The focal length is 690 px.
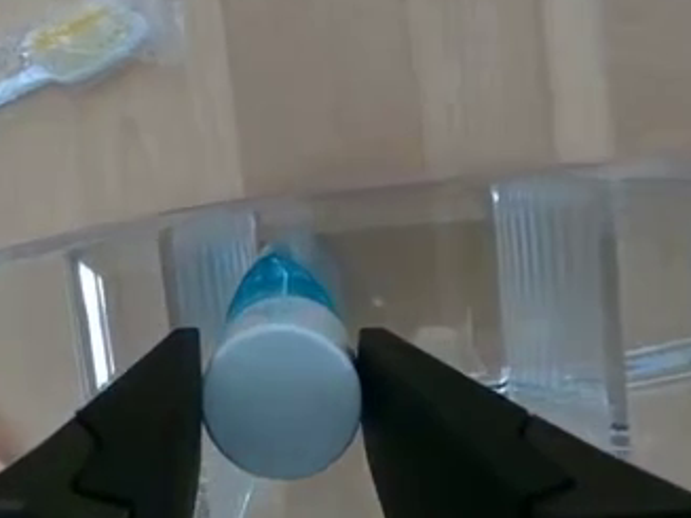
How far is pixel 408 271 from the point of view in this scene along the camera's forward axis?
7.24 inches

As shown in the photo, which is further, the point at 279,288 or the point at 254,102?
the point at 254,102

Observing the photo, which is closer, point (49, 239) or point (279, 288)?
point (279, 288)

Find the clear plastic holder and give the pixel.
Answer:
[609,290]

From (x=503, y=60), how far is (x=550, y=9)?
1.6cm

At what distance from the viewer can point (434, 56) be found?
0.578ft

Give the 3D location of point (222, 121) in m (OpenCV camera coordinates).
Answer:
(-0.033, -0.037, 0.179)

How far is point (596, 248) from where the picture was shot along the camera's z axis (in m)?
0.182

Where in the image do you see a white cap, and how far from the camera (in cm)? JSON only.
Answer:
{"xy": [282, 394], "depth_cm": 9.0}

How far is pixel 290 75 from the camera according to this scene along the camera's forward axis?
177mm

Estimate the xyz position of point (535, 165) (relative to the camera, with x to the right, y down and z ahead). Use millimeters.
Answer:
(46, -23, 180)

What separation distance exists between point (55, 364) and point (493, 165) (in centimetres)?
13.2

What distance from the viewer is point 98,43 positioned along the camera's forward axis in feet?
0.579

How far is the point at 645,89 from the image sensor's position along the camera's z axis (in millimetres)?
177

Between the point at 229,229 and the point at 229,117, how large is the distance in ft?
0.098

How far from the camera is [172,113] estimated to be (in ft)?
0.587

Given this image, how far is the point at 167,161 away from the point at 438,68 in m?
0.074

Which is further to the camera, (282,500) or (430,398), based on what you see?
(282,500)

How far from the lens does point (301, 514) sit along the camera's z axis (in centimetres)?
19.5
